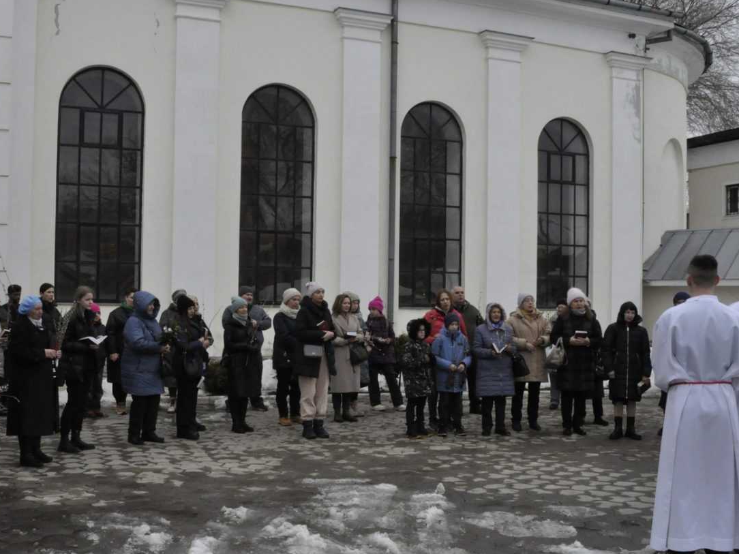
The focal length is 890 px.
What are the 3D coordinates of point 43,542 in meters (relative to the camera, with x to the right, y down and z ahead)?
(-2.19, 1.78, 5.85)

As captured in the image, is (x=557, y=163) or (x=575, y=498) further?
(x=557, y=163)

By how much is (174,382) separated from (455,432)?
390 cm

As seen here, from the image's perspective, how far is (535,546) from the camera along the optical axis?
238 inches

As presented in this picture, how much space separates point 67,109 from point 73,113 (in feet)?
0.40

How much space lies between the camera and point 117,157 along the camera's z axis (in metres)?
15.6

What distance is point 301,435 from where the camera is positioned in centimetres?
1098

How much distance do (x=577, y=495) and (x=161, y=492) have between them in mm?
3588

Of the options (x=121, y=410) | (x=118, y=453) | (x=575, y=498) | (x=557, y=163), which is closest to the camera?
(x=575, y=498)

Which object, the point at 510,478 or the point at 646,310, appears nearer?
the point at 510,478

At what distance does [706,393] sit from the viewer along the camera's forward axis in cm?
578

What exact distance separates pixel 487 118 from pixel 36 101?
28.7 feet

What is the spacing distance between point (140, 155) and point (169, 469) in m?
8.45

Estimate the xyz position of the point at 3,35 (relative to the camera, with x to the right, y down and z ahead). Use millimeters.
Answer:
(-5888, -3887, 14189)

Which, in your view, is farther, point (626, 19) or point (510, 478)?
point (626, 19)

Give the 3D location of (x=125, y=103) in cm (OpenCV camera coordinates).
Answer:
(-430, -305, 1564)

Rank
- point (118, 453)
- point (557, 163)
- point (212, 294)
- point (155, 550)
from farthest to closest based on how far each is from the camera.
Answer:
point (557, 163)
point (212, 294)
point (118, 453)
point (155, 550)

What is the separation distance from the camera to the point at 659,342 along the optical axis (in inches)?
237

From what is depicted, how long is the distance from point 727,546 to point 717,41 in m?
31.0

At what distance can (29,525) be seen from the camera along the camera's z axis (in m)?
6.32

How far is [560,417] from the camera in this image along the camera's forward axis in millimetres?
13504

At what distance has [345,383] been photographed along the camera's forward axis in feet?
40.3

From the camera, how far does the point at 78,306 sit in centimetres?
972
